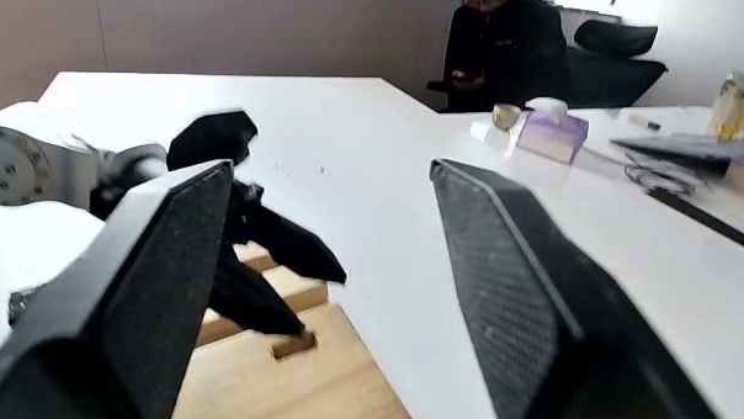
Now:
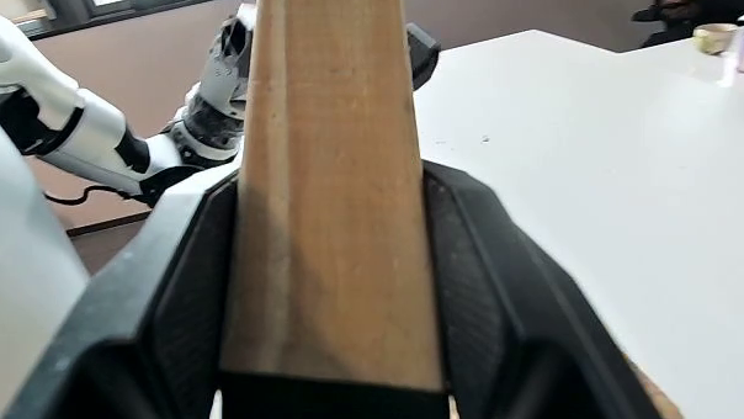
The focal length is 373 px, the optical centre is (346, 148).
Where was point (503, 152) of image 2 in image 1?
[332, 183]
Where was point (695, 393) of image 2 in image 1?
out of view
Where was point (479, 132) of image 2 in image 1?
[317, 163]
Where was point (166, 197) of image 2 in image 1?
on the gripper
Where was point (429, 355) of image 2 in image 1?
moved
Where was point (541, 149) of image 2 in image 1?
[365, 186]
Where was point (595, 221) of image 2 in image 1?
[396, 258]
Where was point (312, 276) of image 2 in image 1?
moved
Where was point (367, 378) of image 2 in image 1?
moved
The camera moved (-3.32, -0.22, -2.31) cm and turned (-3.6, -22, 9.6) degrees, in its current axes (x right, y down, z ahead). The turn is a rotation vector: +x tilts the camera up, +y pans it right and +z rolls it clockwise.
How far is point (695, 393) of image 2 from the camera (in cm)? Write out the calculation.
Match in image 1: out of view, so can't triangulate
Depth ≈ 23.2 cm
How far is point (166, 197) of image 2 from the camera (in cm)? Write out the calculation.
Match in image 1: it moves with the camera, so can't triangulate
Depth ≈ 7.4 cm
